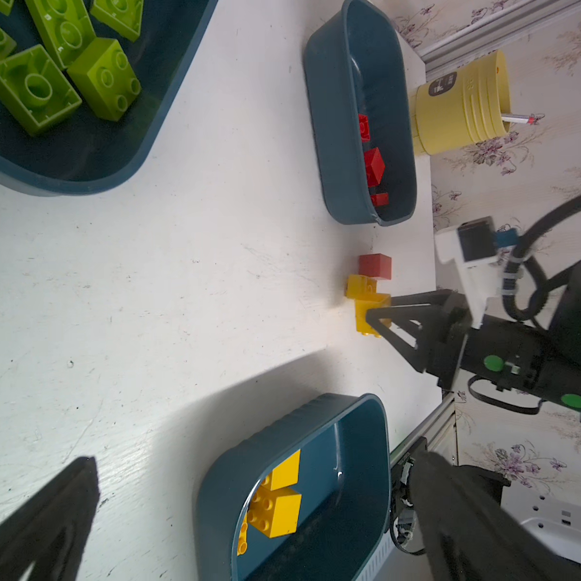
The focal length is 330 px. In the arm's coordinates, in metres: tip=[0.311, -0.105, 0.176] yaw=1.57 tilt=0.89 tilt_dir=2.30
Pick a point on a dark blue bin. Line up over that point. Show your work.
Dark blue bin: at (337, 79)
Spot straight below the gripper: (82, 384)
Error right in the picture ≈ 0.230 m
Error up in the picture ≈ 0.282 m
Picture right, in the arm's axes = (cos(yaw), sin(yaw)) = (cos(1.57), sin(1.57)) = (0.001, 1.000)
Picture up, in the arm's axes = (-sin(yaw), cos(yaw)) = (-1.000, 0.001)
Move = error right × picture right + error up × picture up = 0.230 × (0.001, 1.000) + 0.282 × (-1.000, 0.001) = (-0.282, 0.230) m
Goal = tip + move = (0.311, -0.105) + (-0.282, 0.230) = (0.029, 0.125) m
Distance to move = √((-0.282)² + 0.230²) = 0.364 m
Lined up before moving (within 0.02 m)? 0.364 ≥ 0.02, so no
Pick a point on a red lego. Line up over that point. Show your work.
Red lego: at (376, 170)
Spot straight below the gripper: (82, 384)
Error right in the picture ≈ 0.355 m
Error up in the picture ≈ 0.229 m
Picture right, in the arm's axes = (cos(yaw), sin(yaw)) = (cos(1.57), sin(1.57)) = (0.001, 1.000)
Picture up, in the arm's axes = (-sin(yaw), cos(yaw)) = (-1.000, 0.001)
Move = error right × picture right + error up × picture up = 0.355 × (0.001, 1.000) + 0.229 × (-1.000, 0.001) = (-0.229, 0.355) m
Goal = tip + move = (0.311, -0.105) + (-0.229, 0.355) = (0.082, 0.250) m
Distance to move = √((-0.229)² + 0.355²) = 0.422 m
Lined up before moving (within 0.02 m)? 0.422 ≥ 0.02, so no
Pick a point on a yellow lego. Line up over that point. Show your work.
Yellow lego: at (276, 505)
Spot straight below the gripper: (82, 384)
Error right in the picture ≈ 0.158 m
Error up in the picture ≈ -0.119 m
Picture right, in the arm's axes = (cos(yaw), sin(yaw)) = (cos(1.57), sin(1.57)) = (0.001, 1.000)
Picture up, in the arm's axes = (-sin(yaw), cos(yaw)) = (-1.000, 0.001)
Move = error right × picture right + error up × picture up = 0.158 × (0.001, 1.000) + (-0.119) × (-1.000, 0.001) = (0.119, 0.158) m
Goal = tip + move = (0.311, -0.105) + (0.119, 0.158) = (0.430, 0.053) m
Distance to move = √(0.119² + 0.158²) = 0.198 m
Lined up before moving (within 0.02 m)? 0.198 ≥ 0.02, so no
